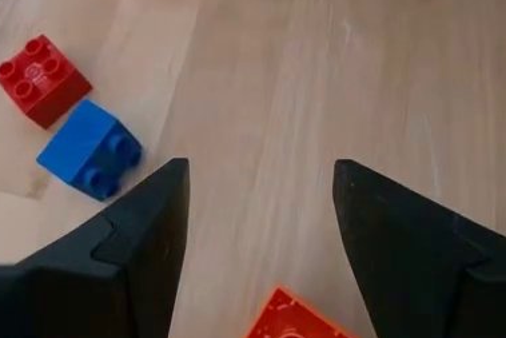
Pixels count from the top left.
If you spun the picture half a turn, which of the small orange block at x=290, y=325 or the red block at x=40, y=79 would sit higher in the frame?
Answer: the small orange block
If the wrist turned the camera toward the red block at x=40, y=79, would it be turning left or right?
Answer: left
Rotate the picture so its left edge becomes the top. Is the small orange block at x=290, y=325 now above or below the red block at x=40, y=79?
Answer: below
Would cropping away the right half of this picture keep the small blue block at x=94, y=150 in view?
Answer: yes
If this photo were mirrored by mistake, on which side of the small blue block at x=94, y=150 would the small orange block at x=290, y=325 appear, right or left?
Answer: left
